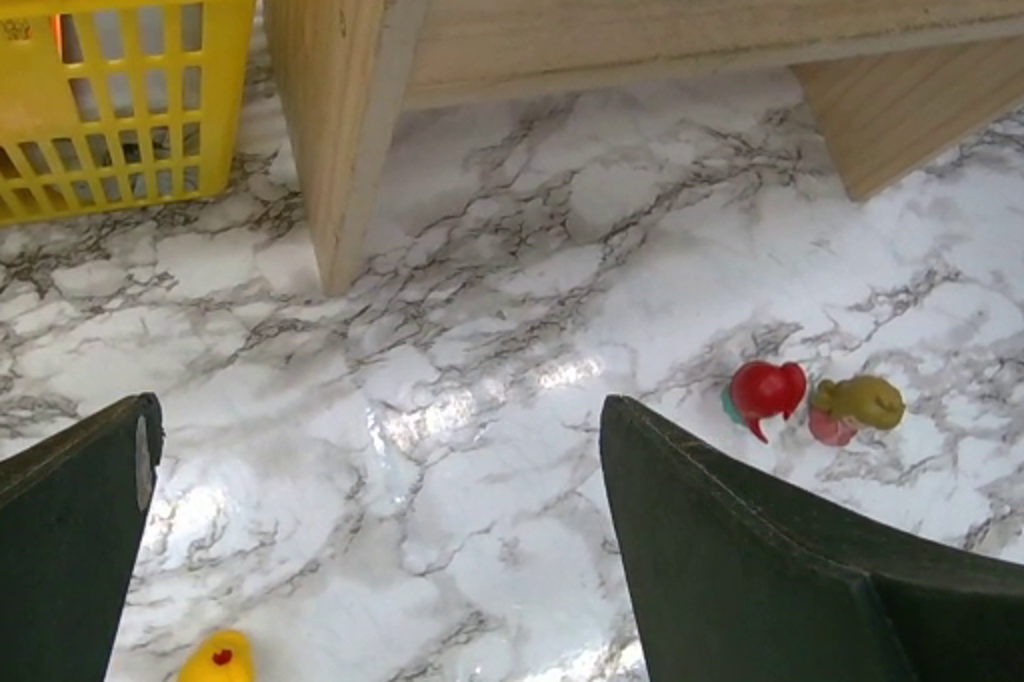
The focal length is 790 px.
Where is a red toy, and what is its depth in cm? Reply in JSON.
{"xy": [763, 389], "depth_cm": 45.2}
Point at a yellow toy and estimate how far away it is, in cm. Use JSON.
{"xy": [217, 679], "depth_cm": 35.2}
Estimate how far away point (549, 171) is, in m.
0.526
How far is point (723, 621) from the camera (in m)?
0.092
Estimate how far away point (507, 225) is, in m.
0.508
